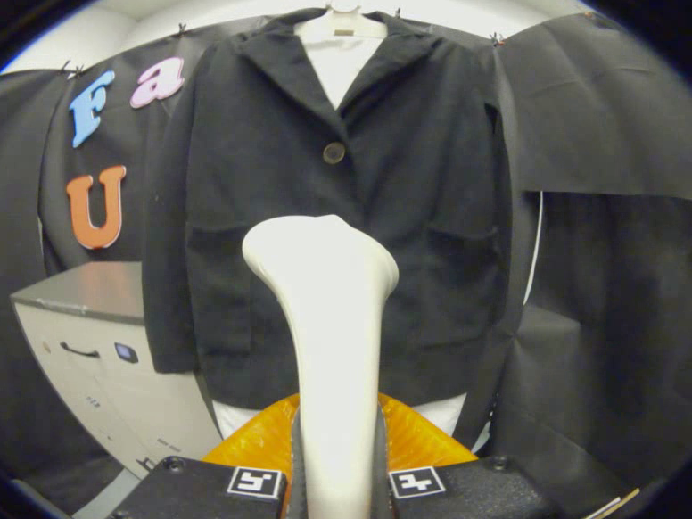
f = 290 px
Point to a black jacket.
column 276, row 158
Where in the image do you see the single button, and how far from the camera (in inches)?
column 333, row 152, 11.0 inches
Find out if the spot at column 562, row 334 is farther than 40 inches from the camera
No
